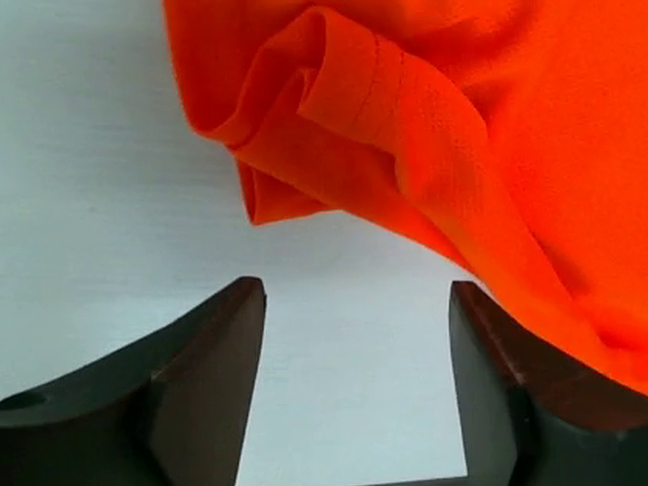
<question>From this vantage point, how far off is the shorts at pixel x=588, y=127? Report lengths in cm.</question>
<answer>Depth: 18.4 centimetres.</answer>
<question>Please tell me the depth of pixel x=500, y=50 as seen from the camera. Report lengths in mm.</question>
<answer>About 166 millimetres.</answer>
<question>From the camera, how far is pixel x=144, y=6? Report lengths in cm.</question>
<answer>That's 16.0 centimetres.</answer>
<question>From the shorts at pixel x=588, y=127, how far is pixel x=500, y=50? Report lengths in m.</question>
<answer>Somewhere around 0.043 metres.</answer>
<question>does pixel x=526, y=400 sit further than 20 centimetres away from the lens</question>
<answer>No.</answer>
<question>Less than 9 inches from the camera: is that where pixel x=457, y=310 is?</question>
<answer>Yes.</answer>
